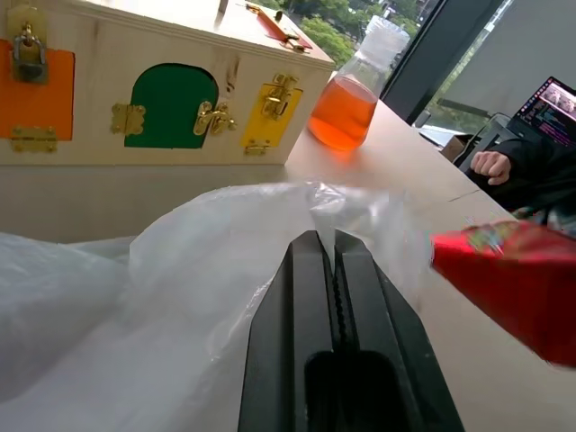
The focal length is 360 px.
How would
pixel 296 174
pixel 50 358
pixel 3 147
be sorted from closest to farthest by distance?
pixel 50 358 < pixel 3 147 < pixel 296 174

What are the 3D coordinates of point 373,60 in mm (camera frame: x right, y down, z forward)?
(97, -176, 390)

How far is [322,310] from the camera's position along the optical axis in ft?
0.215

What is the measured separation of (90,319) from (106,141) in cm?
14.2

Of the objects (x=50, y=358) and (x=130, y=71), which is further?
(x=130, y=71)

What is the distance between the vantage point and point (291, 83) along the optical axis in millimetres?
290

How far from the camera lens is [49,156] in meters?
0.240

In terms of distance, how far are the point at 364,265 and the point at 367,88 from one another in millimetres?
380

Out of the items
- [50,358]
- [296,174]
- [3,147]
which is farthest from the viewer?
[296,174]

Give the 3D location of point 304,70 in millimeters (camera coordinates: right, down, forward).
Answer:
(14, -121, 288)

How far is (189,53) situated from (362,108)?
0.240 meters

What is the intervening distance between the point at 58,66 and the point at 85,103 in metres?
0.027

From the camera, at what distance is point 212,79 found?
0.839 ft

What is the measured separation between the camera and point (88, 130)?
0.786ft

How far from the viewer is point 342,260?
7.7 centimetres

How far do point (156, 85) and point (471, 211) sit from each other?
17.39 inches

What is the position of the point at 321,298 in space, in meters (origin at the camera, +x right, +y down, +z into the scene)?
(0.007, 0.015, 0.068)

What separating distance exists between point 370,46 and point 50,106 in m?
0.310

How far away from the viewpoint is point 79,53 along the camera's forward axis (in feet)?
0.659

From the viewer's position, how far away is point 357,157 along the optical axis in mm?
462

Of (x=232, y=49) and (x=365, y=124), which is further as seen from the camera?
(x=365, y=124)

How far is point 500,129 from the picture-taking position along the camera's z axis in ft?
3.960

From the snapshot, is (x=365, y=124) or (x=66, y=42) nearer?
(x=66, y=42)
